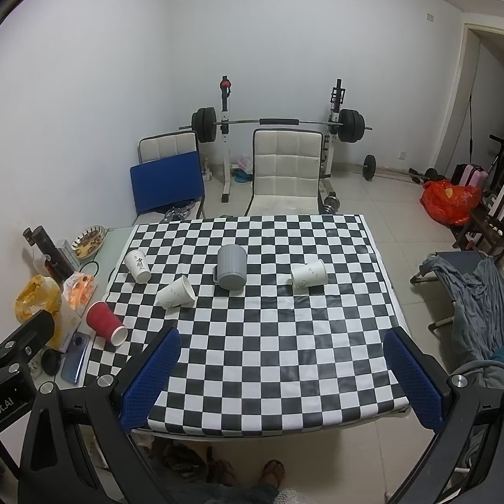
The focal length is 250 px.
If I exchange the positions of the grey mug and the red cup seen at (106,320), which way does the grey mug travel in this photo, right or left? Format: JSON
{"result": "left"}
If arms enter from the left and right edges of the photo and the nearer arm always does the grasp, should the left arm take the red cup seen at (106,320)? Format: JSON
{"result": "yes"}
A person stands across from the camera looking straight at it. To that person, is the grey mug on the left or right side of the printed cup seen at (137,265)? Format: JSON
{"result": "left"}
